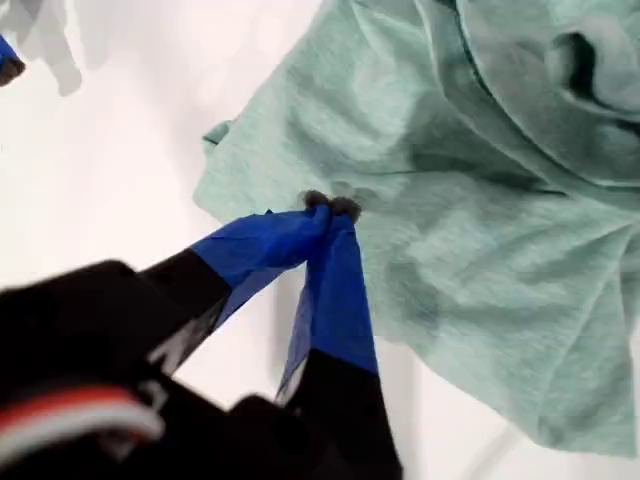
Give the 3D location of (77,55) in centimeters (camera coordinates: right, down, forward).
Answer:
(-15.1, -11.7, 31.2)

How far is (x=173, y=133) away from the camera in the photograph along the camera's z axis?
0.942 feet

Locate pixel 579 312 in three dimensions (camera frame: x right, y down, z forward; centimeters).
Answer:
(10.1, 2.8, 19.0)

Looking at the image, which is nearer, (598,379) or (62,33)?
(598,379)

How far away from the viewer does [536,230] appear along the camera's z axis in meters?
0.194

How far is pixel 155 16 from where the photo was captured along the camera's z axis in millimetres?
286

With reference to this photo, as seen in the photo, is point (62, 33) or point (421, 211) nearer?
point (421, 211)

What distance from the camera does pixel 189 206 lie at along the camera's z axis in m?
0.284

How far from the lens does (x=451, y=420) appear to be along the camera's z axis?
22.8 cm

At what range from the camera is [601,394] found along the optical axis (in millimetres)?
193

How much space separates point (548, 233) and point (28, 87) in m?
0.331

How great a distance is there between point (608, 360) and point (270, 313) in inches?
6.15

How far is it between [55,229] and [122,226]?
57mm

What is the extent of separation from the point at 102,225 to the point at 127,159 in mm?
45

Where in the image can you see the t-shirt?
[480, 229]

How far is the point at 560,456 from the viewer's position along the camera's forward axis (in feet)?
0.690

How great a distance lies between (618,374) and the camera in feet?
0.629
